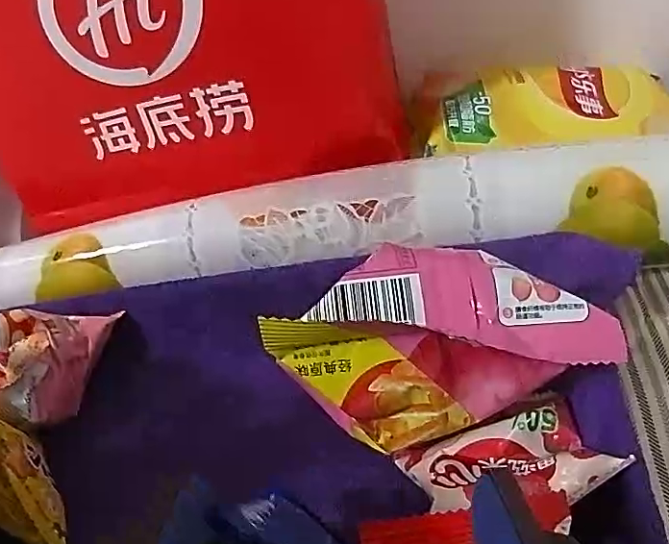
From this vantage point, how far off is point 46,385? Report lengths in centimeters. 22.3 cm
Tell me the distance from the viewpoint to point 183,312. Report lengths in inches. 10.3 in
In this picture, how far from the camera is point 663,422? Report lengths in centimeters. 19.6 cm
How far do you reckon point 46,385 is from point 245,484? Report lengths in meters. 0.095 m
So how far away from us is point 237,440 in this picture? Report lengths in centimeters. 22.4 cm
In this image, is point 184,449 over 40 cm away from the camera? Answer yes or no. no
